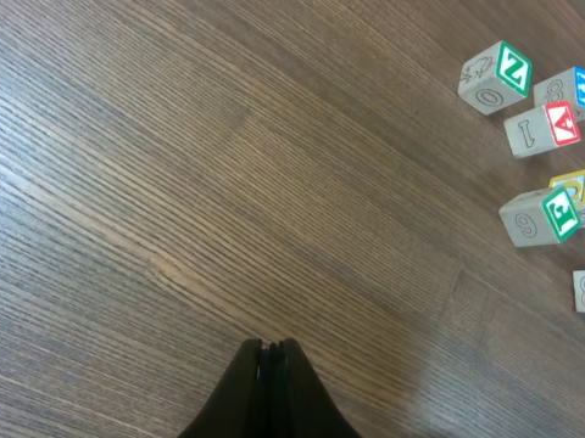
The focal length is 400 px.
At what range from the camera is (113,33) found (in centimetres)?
18.5

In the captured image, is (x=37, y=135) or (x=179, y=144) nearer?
(x=37, y=135)

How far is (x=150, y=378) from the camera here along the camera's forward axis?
168mm

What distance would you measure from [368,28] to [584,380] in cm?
28.3

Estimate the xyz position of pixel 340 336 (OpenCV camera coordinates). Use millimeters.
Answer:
(25, 62, 209)

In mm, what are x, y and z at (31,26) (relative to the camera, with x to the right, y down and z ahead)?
(-117, -86, 170)

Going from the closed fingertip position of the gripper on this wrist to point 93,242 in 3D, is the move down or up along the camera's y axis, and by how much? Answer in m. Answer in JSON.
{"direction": "up", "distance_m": 0.024}

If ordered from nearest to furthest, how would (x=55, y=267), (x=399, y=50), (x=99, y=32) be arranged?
(x=55, y=267)
(x=99, y=32)
(x=399, y=50)

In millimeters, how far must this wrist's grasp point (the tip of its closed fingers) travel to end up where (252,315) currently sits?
98

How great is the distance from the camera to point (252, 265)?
0.195 metres

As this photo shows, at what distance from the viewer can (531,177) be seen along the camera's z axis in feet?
0.964

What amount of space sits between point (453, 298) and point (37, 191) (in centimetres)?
23.1

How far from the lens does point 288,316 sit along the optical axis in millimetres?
199

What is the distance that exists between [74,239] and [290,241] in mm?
101

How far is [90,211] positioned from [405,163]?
7.00 inches

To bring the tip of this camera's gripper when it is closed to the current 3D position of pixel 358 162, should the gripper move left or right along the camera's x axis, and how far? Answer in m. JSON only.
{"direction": "right", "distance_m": 0.044}

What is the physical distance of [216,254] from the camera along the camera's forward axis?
18.8cm

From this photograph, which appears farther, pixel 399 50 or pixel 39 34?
pixel 399 50

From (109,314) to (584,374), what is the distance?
0.315m

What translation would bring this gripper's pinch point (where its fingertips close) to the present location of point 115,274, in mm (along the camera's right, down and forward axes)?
(-72, -10, 73)

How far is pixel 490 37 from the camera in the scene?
0.984 ft

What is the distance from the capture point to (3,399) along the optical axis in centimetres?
14.5

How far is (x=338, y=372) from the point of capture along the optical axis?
0.205m

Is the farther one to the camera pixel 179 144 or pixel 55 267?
pixel 179 144

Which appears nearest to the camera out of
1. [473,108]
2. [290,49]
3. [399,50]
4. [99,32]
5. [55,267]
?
[55,267]

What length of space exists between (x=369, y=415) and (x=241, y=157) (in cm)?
15.1

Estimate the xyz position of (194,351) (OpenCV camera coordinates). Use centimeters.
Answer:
(-4.5, 6.0, 17.7)
